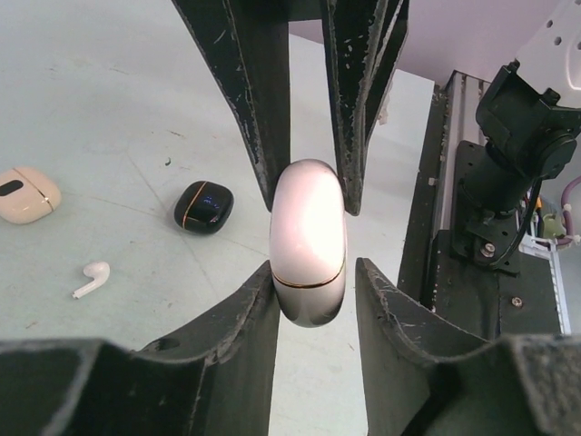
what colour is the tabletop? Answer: the tabletop is a pale grey-white.
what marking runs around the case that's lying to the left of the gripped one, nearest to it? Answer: it has a thin gold-coloured line running around it.
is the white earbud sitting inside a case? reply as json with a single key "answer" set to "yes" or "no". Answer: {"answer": "no"}
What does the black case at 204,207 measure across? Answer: roughly 4.4 centimeters
